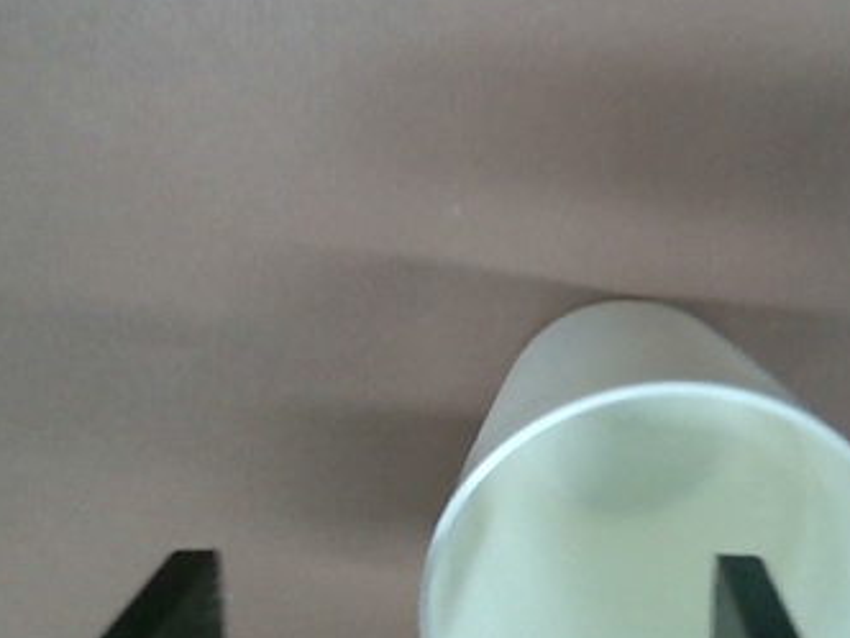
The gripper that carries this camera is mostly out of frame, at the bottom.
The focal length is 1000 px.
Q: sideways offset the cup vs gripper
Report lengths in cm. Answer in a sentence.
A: Relative to the jaws, the side-to-side position of the cup is 3.7 centimetres to the right.
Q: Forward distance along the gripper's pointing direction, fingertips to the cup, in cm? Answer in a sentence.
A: The forward distance from the fingertips along the approach axis to the cup is 7.0 centimetres.
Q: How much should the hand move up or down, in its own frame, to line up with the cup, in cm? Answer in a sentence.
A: The gripper's vertical error to the cup, expressed in its own frame, is 0.8 centimetres up.
